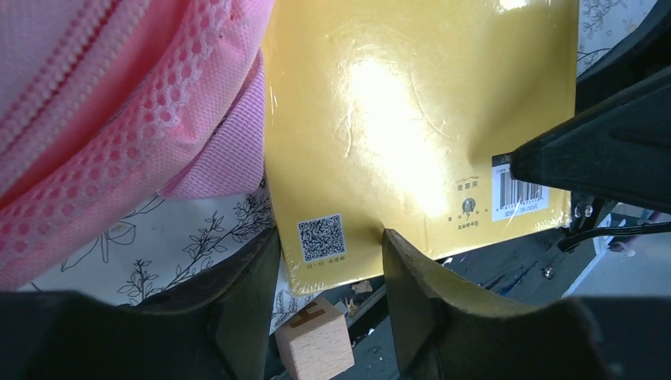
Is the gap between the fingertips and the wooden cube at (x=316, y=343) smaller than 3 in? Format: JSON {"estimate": true}
